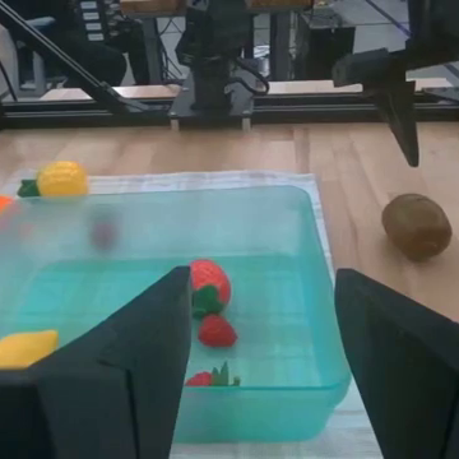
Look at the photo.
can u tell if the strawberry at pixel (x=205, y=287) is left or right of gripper Left.
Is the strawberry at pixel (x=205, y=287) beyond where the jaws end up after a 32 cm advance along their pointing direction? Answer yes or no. No.
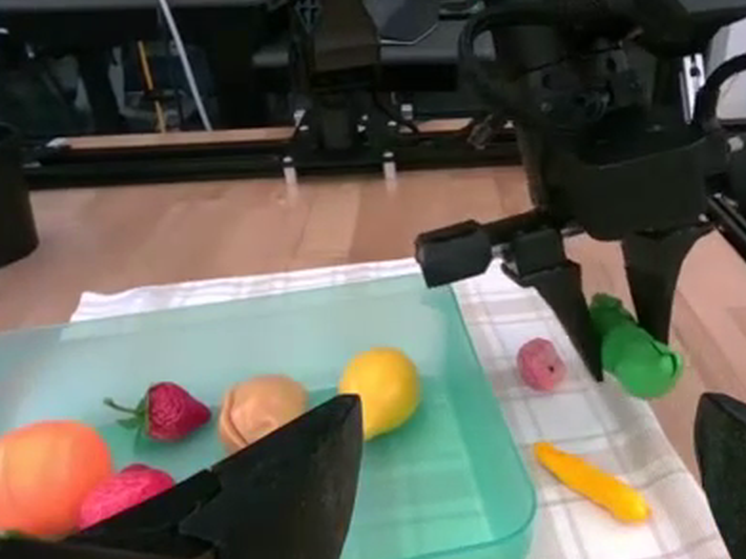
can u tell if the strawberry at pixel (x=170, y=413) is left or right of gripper Left.
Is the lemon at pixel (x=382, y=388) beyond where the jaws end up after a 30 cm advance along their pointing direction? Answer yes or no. No.
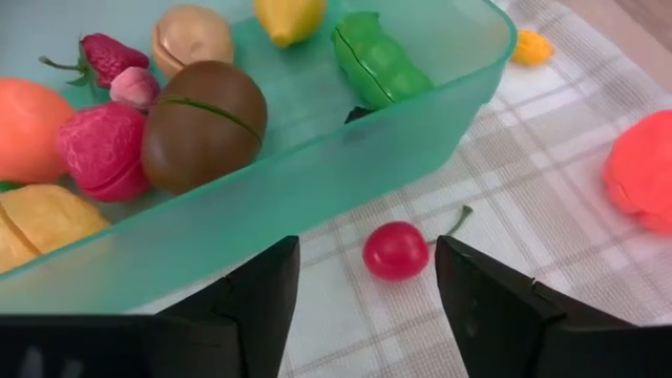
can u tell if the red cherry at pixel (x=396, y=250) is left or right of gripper Right.
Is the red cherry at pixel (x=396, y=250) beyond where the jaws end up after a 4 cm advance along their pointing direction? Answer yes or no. No.
